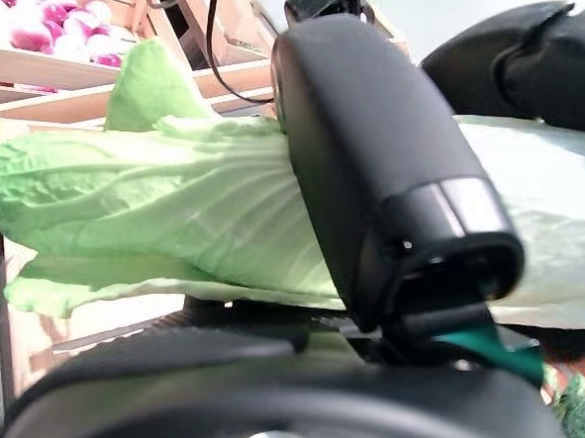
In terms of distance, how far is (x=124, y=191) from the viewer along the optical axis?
7.6cm

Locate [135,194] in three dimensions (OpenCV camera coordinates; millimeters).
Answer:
(-37, -6, 76)

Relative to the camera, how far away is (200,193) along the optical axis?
7.9cm

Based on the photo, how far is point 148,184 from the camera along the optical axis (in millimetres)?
77

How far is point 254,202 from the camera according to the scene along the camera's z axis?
0.263ft

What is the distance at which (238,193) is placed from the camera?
0.262ft

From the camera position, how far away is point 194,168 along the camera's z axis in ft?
0.259

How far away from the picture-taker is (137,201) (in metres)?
0.077

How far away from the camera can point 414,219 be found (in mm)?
58

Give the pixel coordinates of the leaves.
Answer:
[147, 216]

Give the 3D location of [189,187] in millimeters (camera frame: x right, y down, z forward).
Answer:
(-24, -8, 79)
